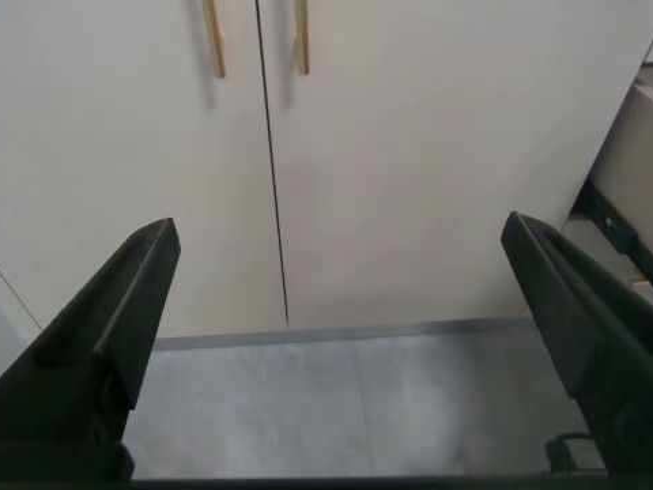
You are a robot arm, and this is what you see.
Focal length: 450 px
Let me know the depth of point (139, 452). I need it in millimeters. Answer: 687 mm
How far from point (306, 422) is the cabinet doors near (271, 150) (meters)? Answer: 0.463 m
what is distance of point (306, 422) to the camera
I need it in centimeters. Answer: 72.6 cm
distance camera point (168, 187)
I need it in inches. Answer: 20.2 in
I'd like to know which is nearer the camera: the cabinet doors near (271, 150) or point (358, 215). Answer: the cabinet doors near (271, 150)
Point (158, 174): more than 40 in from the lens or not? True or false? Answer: false
